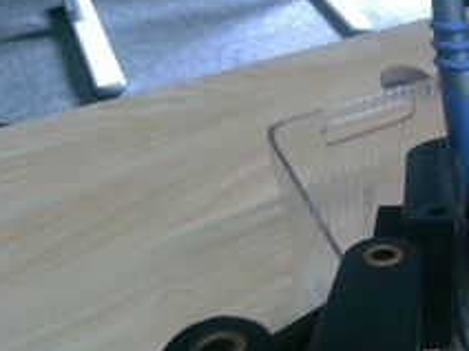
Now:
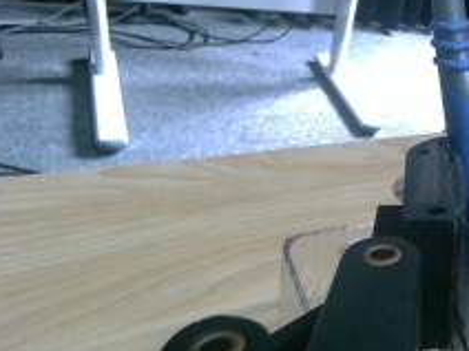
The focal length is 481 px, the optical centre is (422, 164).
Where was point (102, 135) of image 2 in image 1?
[100, 82]
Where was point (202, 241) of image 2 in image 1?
[208, 154]
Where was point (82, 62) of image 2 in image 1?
[59, 11]
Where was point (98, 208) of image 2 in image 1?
[107, 139]
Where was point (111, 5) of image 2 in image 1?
out of view
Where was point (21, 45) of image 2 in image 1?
out of view
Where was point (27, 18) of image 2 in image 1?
out of view
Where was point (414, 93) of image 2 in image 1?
out of view
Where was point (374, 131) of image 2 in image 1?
[367, 34]
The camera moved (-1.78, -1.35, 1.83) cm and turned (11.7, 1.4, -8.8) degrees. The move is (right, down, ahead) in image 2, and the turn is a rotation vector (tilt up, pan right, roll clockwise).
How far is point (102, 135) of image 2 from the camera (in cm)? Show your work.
In image 1: (100, 82)
Lens distortion: small
With the camera's turn undone = (100, 82) rotated by (-11.7, -1.4, 8.8) degrees = (100, 131)
Shift in y = 131 − 135 = -4 px, too small to triangulate
Estimated depth ≈ 117.1 cm
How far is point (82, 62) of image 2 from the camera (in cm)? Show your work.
In image 1: (59, 11)
Lens distortion: small
With the camera's turn undone = (59, 11) rotated by (-11.7, -1.4, 8.8) degrees = (80, 60)
Shift in x = 80 − 82 = -2 px, too small to triangulate
Estimated depth ≈ 146.4 cm
